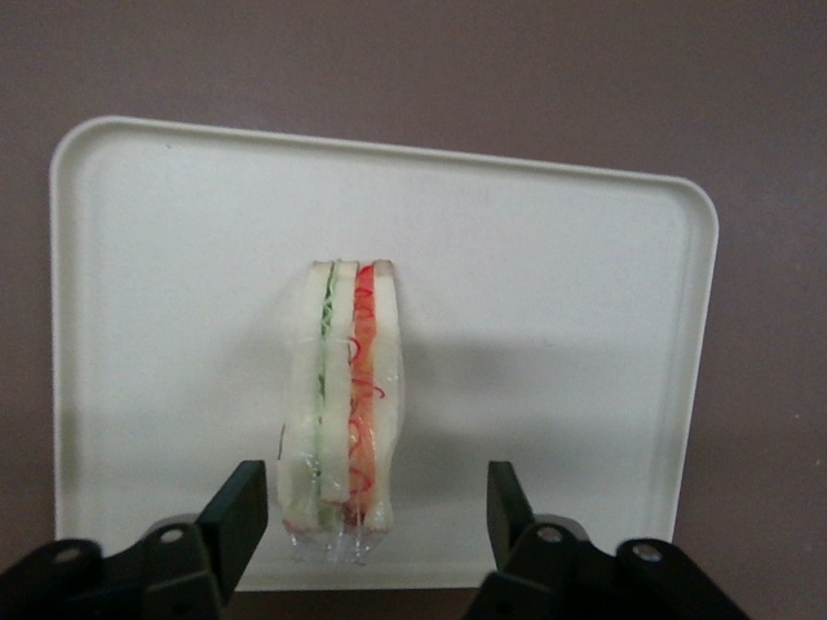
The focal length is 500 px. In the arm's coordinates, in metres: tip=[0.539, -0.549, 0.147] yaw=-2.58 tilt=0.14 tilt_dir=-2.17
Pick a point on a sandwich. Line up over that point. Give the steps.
Sandwich: at (344, 411)
Spot straight below the gripper: (372, 428)
Gap right in the picture ≈ -0.011 m
Gap up in the picture ≈ 0.007 m
Picture right, in the arm's axes = (cos(yaw), sin(yaw)) = (cos(-2.58), sin(-2.58)) = (-0.846, -0.533)
Picture up, in the arm's axes = (-sin(yaw), cos(yaw)) = (0.533, -0.846)
Move = gap right × picture right + gap up × picture up = -0.011 × (-0.846, -0.533) + 0.007 × (0.533, -0.846) = (0.013, 0.000) m
New position = tip + move = (0.539, -0.549) + (0.013, 0.000) = (0.552, -0.549) m
Length of the move = √(0.013² + 0.000²) = 0.013 m
Lined up already (within 0.02 m)? 0.013 < 0.02, so yes
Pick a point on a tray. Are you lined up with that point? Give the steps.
Tray: at (557, 349)
Spot straight below the gripper: (372, 428)
Gap right in the picture ≈ 0.121 m
Gap up in the picture ≈ 0.015 m
Picture right, in the arm's axes = (cos(yaw), sin(yaw)) = (cos(-2.58), sin(-2.58)) = (-0.846, -0.533)
Picture up, in the arm's axes = (-sin(yaw), cos(yaw)) = (0.533, -0.846)
Move = gap right × picture right + gap up × picture up = 0.121 × (-0.846, -0.533) + 0.015 × (0.533, -0.846) = (-0.094, -0.077) m
New position = tip + move = (0.539, -0.549) + (-0.094, -0.077) = (0.445, -0.626) m
Length of the move = √((-0.094)² + (-0.077)²) = 0.122 m
Lined up (within 0.02 m)? 0.122 ≥ 0.02, so no
